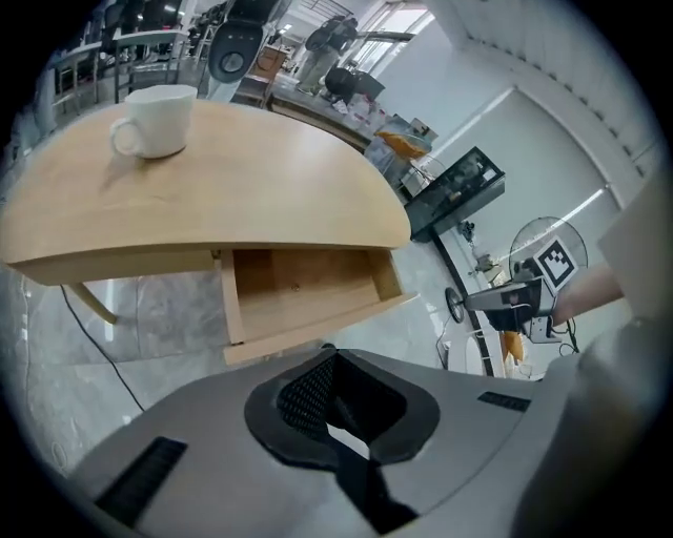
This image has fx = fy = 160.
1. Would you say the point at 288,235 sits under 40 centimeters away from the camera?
yep
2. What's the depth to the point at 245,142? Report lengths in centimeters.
24.6 centimeters
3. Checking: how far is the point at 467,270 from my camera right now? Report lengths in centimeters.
177.8 centimeters
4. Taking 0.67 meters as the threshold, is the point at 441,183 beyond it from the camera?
yep
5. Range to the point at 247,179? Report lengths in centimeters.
20.9 centimeters
